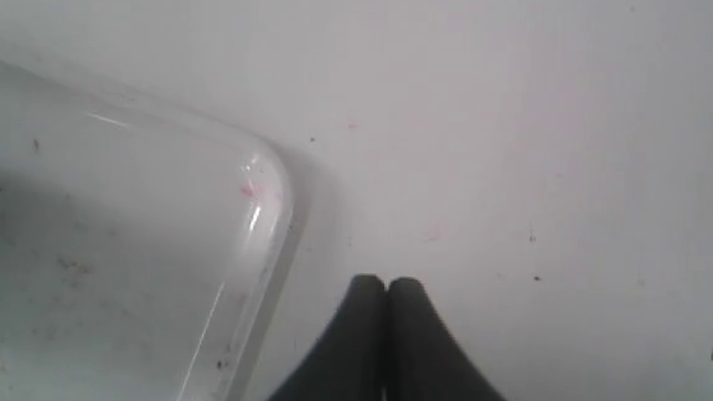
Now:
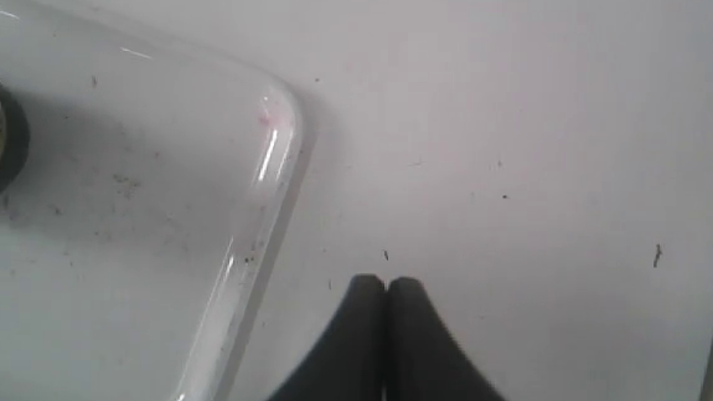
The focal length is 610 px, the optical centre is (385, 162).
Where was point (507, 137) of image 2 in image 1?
[540, 208]
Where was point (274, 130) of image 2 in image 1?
[258, 205]
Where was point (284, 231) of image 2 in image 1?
[267, 326]
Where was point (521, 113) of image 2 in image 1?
[557, 179]
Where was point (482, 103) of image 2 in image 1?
[511, 167]
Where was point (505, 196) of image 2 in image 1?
[537, 278]
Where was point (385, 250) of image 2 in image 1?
hidden
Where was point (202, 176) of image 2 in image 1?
[168, 260]
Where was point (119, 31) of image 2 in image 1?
[69, 83]
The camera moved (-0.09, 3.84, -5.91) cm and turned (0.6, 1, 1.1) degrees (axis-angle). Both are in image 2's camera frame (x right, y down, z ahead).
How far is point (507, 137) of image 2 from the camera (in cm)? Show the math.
In image 1: (540, 208)
Lens distortion: small
Without the rotation = (540, 208) rotated by (-0.6, -1, -1.1) degrees = (530, 211)
Parallax in y = 211 - 137 = 74 px
Pixels from centre = 211 - 162 = 49 px
Depth = (focal length * move down - pixels from centre * move ahead) / parallax = (610 * 3.84 - 49 * (-5.91)) / 74 = (2342.4 - (-289.59)) / 74 = 2631.99 / 74 = 35.6 cm
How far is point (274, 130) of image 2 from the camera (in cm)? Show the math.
In image 1: (258, 205)
Lens distortion: small
Without the rotation = (258, 205) rotated by (-0.6, -1, -1.1) degrees = (248, 214)
Parallax in y = 214 - 130 = 84 px
Pixels from centre = 214 - 162 = 52 px
Depth = (focal length * move down - pixels from centre * move ahead) / parallax = (610 * 3.84 - 52 * (-5.91)) / 84 = (2342.4 - (-307.32)) / 84 = 2649.72 / 84 = 31.5 cm
